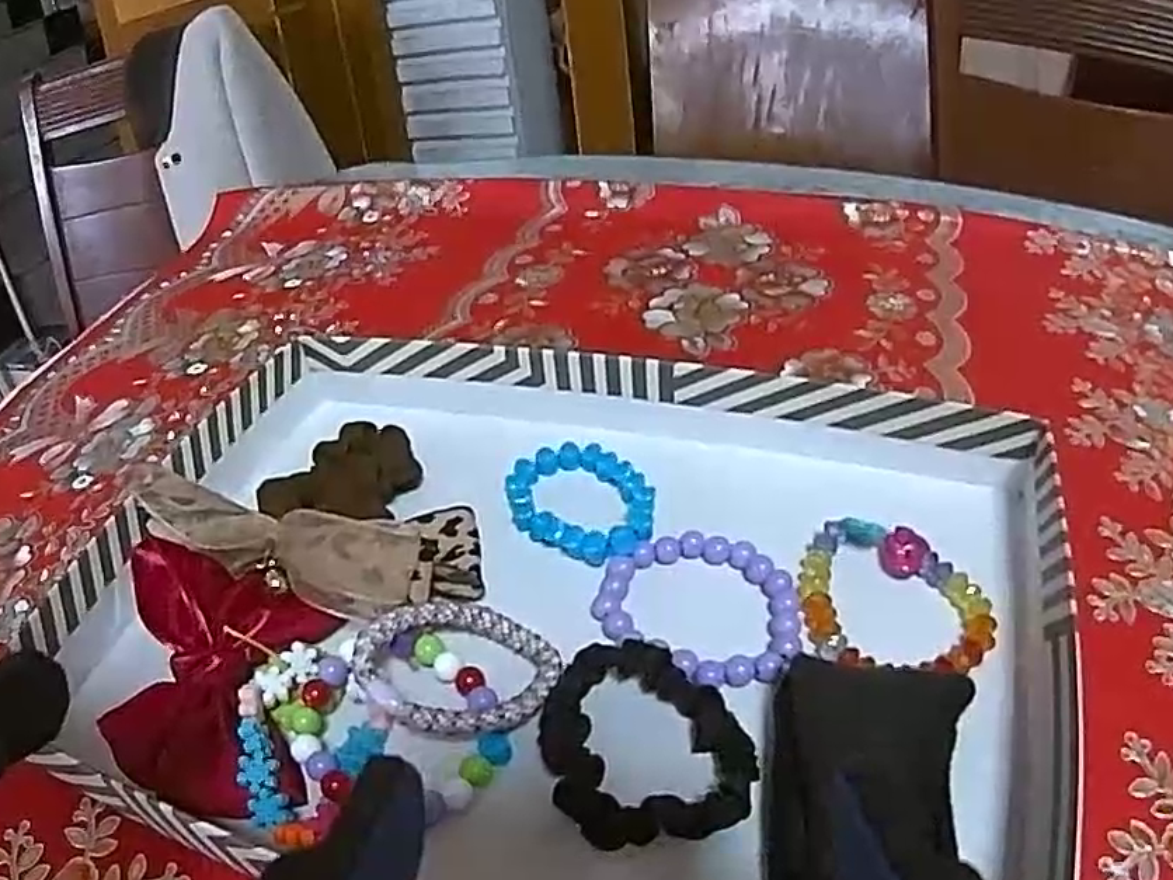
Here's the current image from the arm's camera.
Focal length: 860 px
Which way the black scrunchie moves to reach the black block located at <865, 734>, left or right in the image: right.
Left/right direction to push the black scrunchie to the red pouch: left.
